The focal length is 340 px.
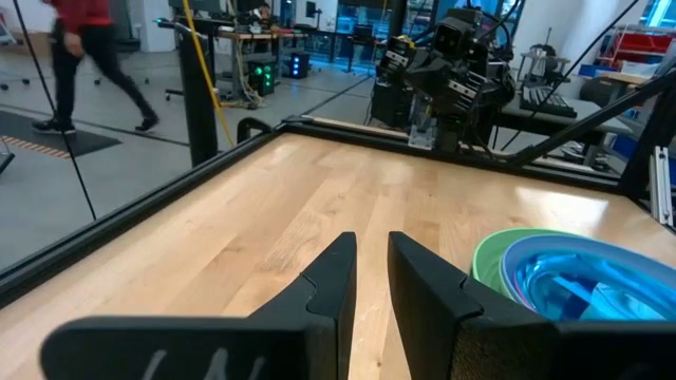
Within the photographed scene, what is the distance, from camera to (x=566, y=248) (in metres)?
0.373

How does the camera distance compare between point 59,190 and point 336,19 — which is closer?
point 59,190

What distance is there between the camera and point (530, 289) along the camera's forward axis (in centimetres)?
32.4

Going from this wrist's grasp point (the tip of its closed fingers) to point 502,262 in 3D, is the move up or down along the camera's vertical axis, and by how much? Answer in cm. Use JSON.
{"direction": "down", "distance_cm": 4.7}

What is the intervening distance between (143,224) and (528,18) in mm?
5556

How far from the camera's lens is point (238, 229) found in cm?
41.2

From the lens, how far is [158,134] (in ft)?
10.778

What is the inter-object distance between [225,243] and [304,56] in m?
5.212

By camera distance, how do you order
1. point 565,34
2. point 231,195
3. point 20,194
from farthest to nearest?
1. point 565,34
2. point 20,194
3. point 231,195

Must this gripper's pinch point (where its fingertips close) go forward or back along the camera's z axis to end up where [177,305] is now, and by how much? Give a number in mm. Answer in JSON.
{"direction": "forward", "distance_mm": 187}

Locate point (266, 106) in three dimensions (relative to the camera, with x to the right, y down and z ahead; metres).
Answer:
(-0.921, -1.093, 4.245)

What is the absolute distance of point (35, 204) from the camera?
6.584 ft

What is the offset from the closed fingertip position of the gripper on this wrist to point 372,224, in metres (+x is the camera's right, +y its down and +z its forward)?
(0.032, 0.022, 0.353)

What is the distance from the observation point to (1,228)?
5.813 ft

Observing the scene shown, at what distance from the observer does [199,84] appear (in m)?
1.520

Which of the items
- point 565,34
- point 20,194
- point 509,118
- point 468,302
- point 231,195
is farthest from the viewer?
point 565,34

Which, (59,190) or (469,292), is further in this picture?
(59,190)

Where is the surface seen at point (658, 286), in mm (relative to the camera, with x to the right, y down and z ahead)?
(306, 89, 326)

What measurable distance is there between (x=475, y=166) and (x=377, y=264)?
43.4cm

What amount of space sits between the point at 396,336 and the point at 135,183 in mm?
2557

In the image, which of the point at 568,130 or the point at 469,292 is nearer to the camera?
the point at 469,292

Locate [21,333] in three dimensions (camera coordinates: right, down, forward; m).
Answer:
(-0.240, 0.105, 0.255)

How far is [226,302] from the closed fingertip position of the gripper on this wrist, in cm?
24.1

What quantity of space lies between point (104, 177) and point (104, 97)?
244.8cm

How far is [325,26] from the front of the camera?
4898 mm

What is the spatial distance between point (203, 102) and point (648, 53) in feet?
17.570

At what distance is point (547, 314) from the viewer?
30.7cm
